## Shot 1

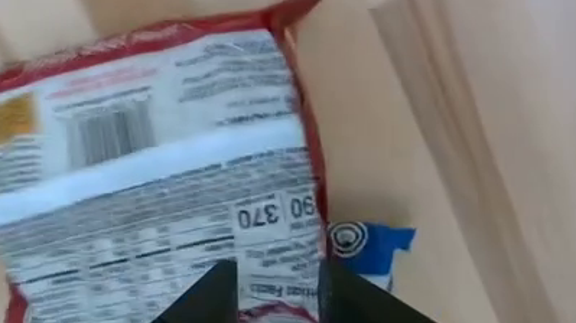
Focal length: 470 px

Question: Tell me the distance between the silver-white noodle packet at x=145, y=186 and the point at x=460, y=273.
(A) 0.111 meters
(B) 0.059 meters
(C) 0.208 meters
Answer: (A)

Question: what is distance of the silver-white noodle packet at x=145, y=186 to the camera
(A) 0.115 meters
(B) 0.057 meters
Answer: (A)

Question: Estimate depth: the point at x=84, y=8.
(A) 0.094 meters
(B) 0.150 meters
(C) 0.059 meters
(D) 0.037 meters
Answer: (B)

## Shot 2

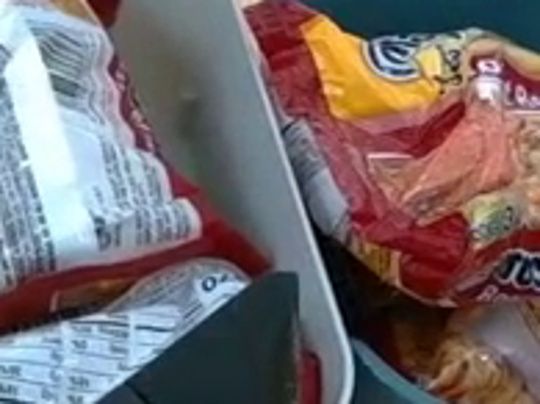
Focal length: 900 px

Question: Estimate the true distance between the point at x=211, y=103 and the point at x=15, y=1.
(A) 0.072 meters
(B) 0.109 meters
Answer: (A)

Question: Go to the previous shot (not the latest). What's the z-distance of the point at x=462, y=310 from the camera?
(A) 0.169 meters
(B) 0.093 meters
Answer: (A)

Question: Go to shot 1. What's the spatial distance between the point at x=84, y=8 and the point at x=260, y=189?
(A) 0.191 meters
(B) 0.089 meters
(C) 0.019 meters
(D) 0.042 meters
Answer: (B)

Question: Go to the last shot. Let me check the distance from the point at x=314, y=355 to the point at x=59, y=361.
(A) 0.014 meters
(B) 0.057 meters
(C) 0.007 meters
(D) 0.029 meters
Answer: (B)

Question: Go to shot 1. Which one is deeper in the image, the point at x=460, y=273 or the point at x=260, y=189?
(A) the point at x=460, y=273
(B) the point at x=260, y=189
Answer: (A)

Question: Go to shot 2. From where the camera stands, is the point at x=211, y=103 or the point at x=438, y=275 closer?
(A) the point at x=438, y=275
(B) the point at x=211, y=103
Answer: (A)

